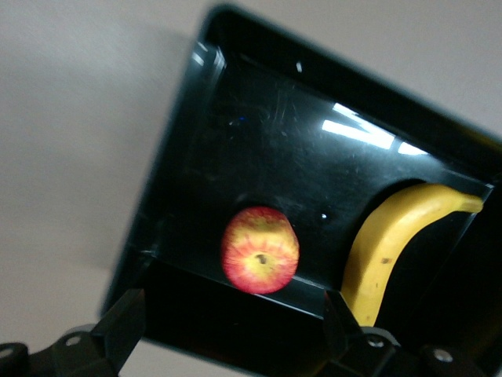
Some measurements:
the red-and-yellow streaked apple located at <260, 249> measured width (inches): 2.6
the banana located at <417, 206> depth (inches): 11.1
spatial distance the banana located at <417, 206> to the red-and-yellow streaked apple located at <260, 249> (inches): 6.0
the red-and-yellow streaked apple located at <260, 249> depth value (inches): 10.0
